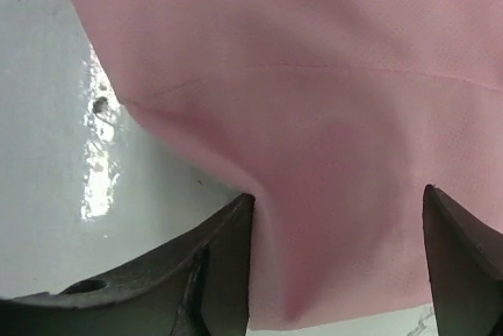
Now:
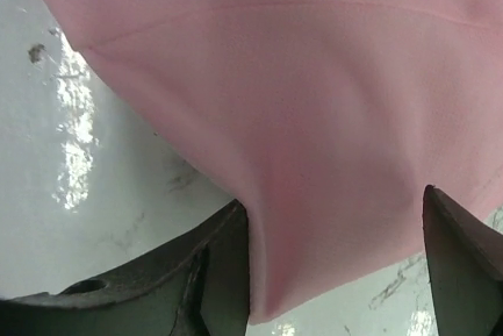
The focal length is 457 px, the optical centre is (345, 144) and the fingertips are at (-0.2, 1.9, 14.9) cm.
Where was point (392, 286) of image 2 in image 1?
[412, 334]
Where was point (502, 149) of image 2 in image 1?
out of view
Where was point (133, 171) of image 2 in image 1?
[165, 205]
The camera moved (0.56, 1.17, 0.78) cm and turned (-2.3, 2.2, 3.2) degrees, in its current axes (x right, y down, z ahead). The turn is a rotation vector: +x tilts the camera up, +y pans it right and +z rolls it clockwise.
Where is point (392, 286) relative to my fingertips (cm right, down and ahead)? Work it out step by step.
In image 1: (412, 334)
Lens distortion: small
Corrected for the turn = (412, 334) rotated by (2.3, -2.2, -3.2) degrees = (403, 308)
Parallax in y = 308 - 286 = 22 px
Pixels from centre = 308 - 144 = 164 px
Depth = (focal length × move down - pixels from centre × move ahead) / parallax = (457 × 1.17 - 164 × 0.78) / 22 = (534.69 - 127.92) / 22 = 406.77 / 22 = 18.5 cm
Right of the camera = (x - centre x) × depth / focal length = (392 - 345) × 18.5 / 457 = 1.9 cm
Down from the camera = (y - centre y) × depth / focal length = (286 - 144) × 18.5 / 457 = 5.7 cm
From the fingertips = (right, down, depth) - fingertips = (1.9, 5.7, 18.5) - (-0.2, 1.9, 14.9) = (2.1, 3.8, 3.6) cm
Would the fingertips close on that exact spot? no
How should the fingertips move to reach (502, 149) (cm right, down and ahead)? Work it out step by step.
In image 1: out of view, so can't triangulate
Estimated depth ≈ 17.4 cm
Right of the camera = (x - centre x) × depth / focal length = (502 - 345) × 17.4 / 457 = 6.0 cm
Down from the camera = (y - centre y) × depth / focal length = (149 - 144) × 17.4 / 457 = 0.2 cm
From the fingertips = (right, down, depth) - fingertips = (6.0, 0.2, 17.4) - (-0.2, 1.9, 14.9) = (6.2, -1.7, 2.5) cm
Would the fingertips close on that exact spot? no
